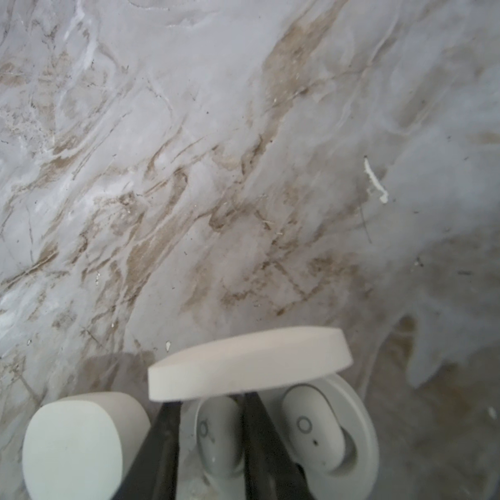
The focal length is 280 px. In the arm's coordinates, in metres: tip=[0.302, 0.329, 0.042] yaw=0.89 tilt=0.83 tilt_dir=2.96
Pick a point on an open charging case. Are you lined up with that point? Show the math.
Open charging case: pixel (365, 433)
Where the gripper would land if it went straight down: (212, 404)
Gap right in the image ≈ 0.046 m
Gap up in the image ≈ -0.006 m
Image right, in the arm's axes = (cos(yaw), sin(yaw)) = (cos(0.89), sin(0.89)) = (0.629, 0.777)
Image up, in the arm's axes = (-sin(yaw), cos(yaw)) = (-0.777, 0.629)
Move = gap right * image right + gap up * image up = 0.046 * (0.629, 0.777) + (-0.006) * (-0.777, 0.629) = (0.034, 0.032) m
Target = tip + move = (0.302, 0.329) + (0.034, 0.032) = (0.336, 0.361) m
Distance to move = sqrt(0.034^2 + 0.032^2) = 0.047 m
Lined up (within 0.02 m)? 0.047 >= 0.02, so no
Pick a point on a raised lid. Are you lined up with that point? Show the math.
Raised lid: pixel (251, 363)
Where the gripper would land if it went straight down: (212, 404)
Gap right in the image ≈ 0.024 m
Gap up in the image ≈ 0.017 m
Image right, in the arm's axes = (cos(yaw), sin(yaw)) = (cos(0.89), sin(0.89)) = (0.629, 0.777)
Image up, in the arm's axes = (-sin(yaw), cos(yaw)) = (-0.777, 0.629)
Move = gap right * image right + gap up * image up = 0.024 * (0.629, 0.777) + 0.017 * (-0.777, 0.629) = (0.002, 0.029) m
Target = tip + move = (0.302, 0.329) + (0.002, 0.029) = (0.304, 0.358) m
Distance to move = sqrt(0.002^2 + 0.029^2) = 0.029 m
Lined up (within 0.02 m)? 0.029 >= 0.02, so no
